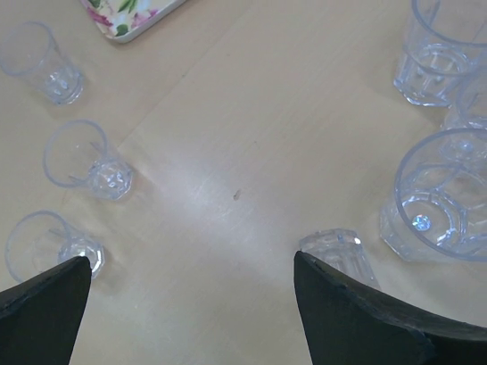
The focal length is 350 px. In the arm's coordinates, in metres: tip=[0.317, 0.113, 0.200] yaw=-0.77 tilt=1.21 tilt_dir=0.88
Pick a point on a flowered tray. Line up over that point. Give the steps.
Flowered tray: pixel (121, 18)
Spot straight below the gripper: (242, 300)
Offset right in the image ≈ -0.128 m
Offset up in the image ≈ 0.336 m
Image right, in the arm's axes = (cos(yaw), sin(yaw)) = (cos(-0.77), sin(-0.77)) = (0.718, -0.696)
Image up, in the arm's axes = (-sin(yaw), cos(yaw)) = (0.696, 0.718)
Move = offset right · image right + offset up · image up = -0.128 · (0.718, -0.696) + 0.336 · (0.696, 0.718) = (0.142, 0.330) m
Target = tip + move = (0.317, 0.113) + (0.142, 0.330) = (0.459, 0.443) m
Distance to move = √(0.142² + 0.330²) = 0.359 m
Lined up already (within 0.02 m)? 0.359 ≥ 0.02, so no
